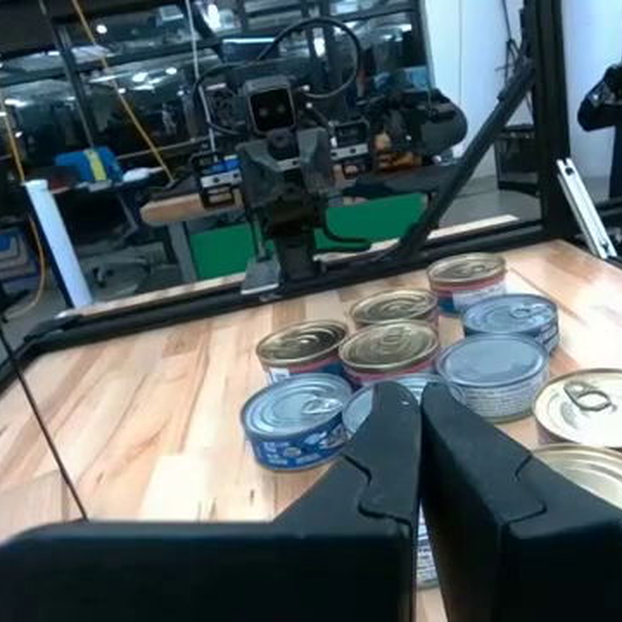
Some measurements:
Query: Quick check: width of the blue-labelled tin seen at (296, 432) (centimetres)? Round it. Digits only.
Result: 7
